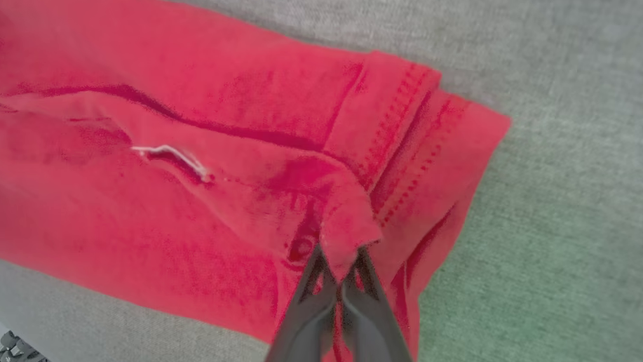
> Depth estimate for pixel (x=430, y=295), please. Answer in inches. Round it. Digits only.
4
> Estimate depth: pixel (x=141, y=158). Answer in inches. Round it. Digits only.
5
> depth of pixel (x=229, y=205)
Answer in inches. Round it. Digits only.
5
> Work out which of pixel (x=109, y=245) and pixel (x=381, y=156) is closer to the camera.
pixel (x=381, y=156)
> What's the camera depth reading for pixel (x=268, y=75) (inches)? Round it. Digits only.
5
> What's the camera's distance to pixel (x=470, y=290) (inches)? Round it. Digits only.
4
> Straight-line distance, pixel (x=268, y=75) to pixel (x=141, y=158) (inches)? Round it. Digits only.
2
